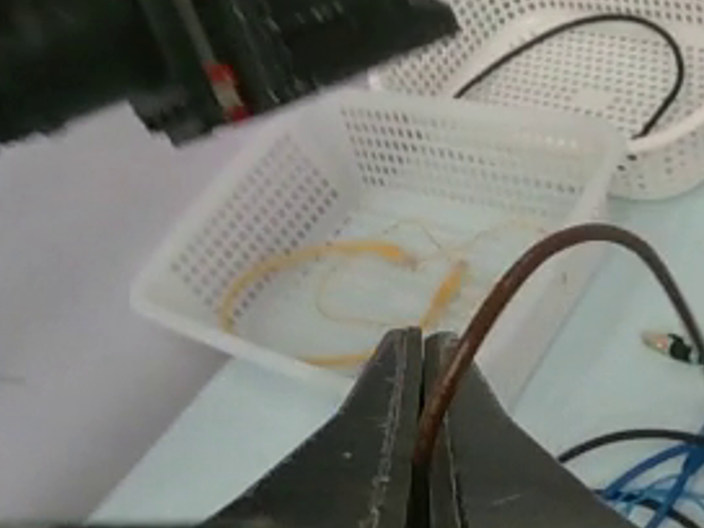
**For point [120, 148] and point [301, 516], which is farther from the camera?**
Point [120, 148]

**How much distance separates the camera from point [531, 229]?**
807mm

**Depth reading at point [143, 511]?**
816mm

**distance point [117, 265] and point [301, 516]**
792mm

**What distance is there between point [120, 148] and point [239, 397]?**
224mm

